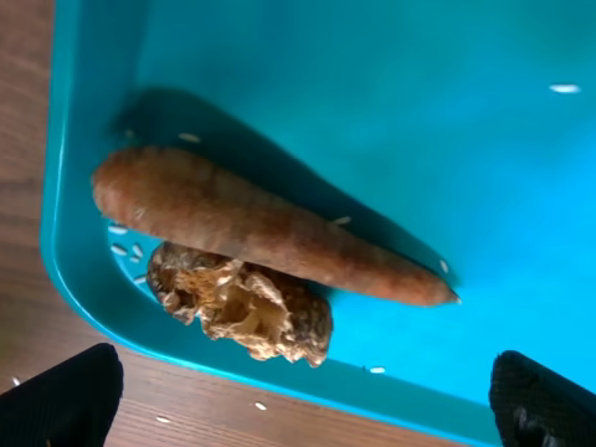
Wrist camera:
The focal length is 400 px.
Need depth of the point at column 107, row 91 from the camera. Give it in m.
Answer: 0.111 m
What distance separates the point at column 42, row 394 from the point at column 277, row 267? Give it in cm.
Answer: 6.8 cm
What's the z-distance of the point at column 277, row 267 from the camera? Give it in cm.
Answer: 12.4 cm
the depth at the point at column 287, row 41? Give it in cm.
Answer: 10.7 cm
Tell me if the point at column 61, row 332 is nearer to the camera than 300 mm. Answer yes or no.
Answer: yes
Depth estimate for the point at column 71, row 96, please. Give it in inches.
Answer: 4.1 in
